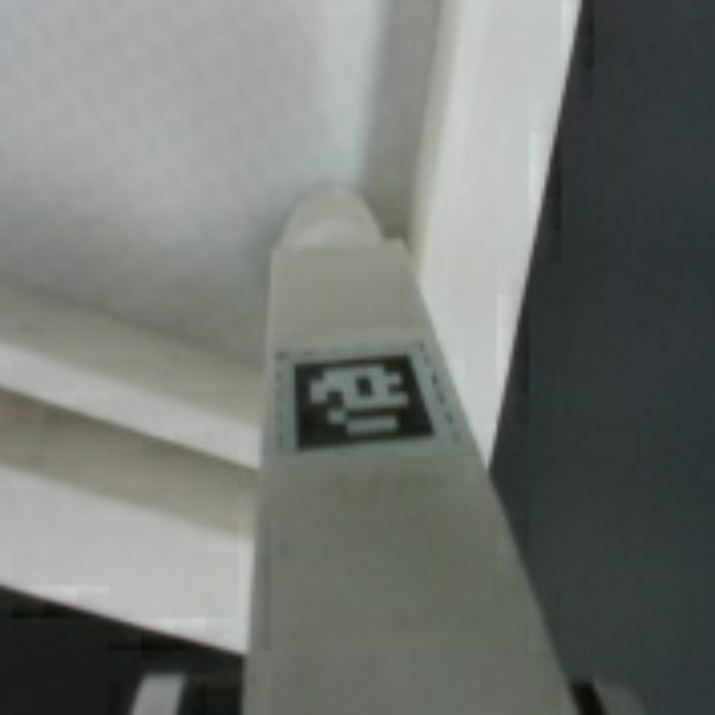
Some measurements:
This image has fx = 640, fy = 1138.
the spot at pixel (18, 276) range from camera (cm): 17.9
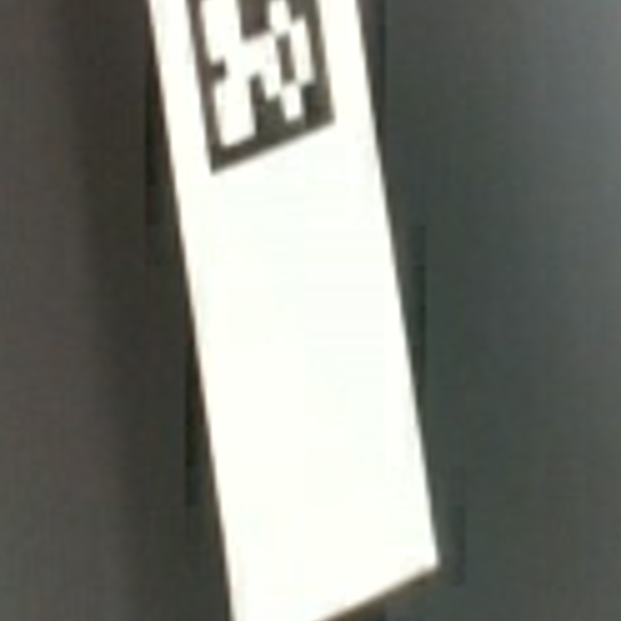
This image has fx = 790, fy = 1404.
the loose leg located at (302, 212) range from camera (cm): 12.1
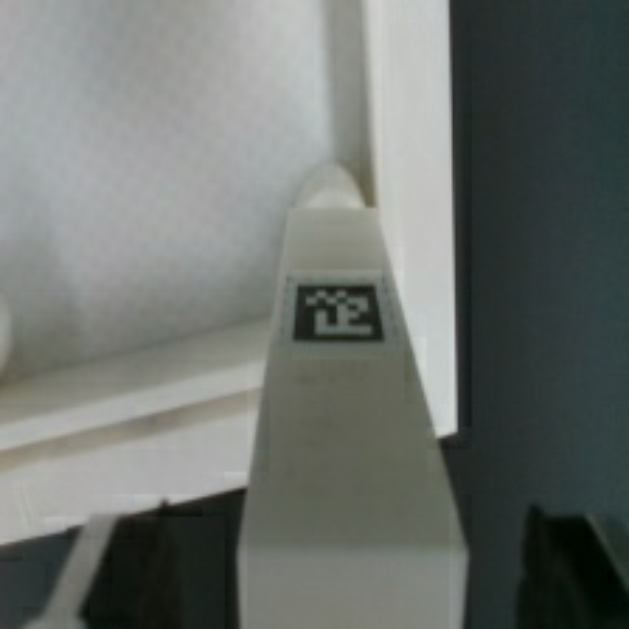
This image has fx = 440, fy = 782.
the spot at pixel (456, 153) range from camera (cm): 19.0
